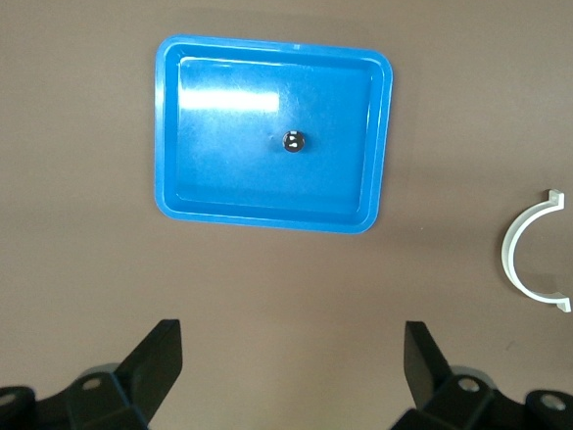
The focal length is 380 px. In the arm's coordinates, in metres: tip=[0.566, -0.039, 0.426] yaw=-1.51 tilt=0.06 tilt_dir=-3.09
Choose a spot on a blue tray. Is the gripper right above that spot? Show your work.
Blue tray: at (270, 130)
Where the gripper would land: (310, 199)
Error right in the picture ~ -0.057 m
Error up in the picture ~ 0.105 m
Picture right, in the arm's axes = (cos(yaw), sin(yaw)) = (cos(-1.51), sin(-1.51)) = (0.061, -0.998)
Picture up, in the arm's axes = (-sin(yaw), cos(yaw)) = (0.998, 0.061)
Move = error right * picture right + error up * picture up = -0.057 * (0.061, -0.998) + 0.105 * (0.998, 0.061) = (0.101, 0.063) m
New position = tip + move = (0.566, -0.039) + (0.101, 0.063) = (0.667, 0.024) m
Distance to move = sqrt(0.101**2 + 0.063**2) = 0.119 m
Lined up (within 0.02 m)? 0.119 >= 0.02, so no
